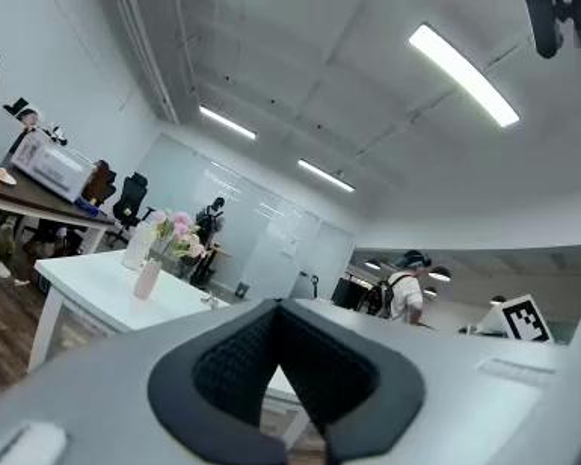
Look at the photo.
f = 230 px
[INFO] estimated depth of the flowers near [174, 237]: 0.63 meters
